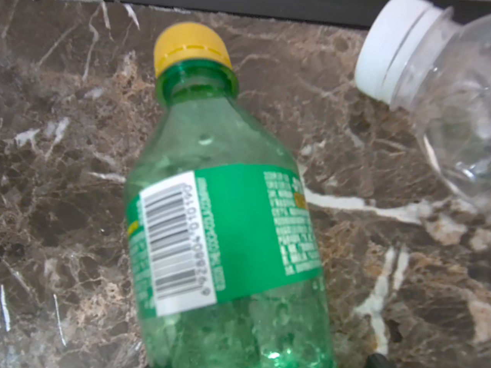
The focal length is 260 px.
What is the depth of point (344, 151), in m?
0.120
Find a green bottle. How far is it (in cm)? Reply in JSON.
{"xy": [228, 284], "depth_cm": 6.8}
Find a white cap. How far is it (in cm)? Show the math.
Location: (403, 23)
Opposite edges: (369, 32), (411, 55)
Size in pixels = √((411 − 369)² + (55 − 32)²) = 48 px
True size ≈ 1.7 cm
Depth = focal length × true size ÷ size in pixels = 260 × 1.7 ÷ 48 = 9.2 cm
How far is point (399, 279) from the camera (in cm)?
10.8
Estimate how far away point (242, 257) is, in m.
0.068
